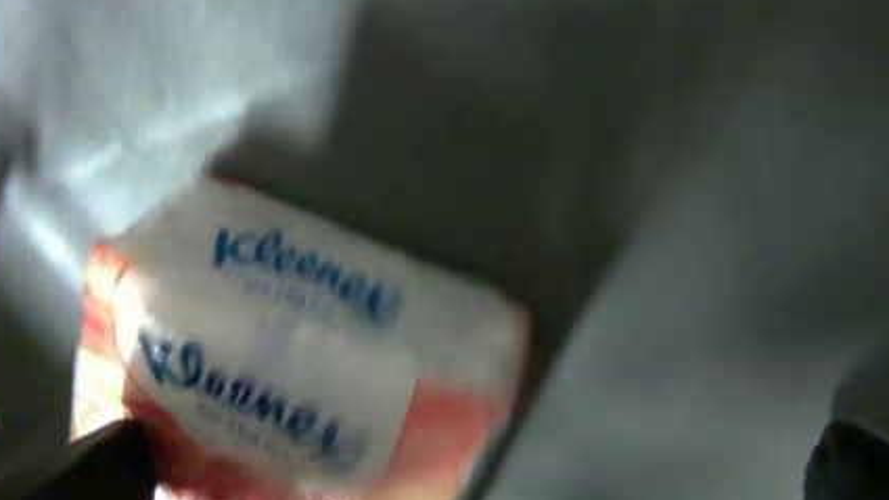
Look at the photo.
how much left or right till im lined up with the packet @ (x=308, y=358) left: 0.019m
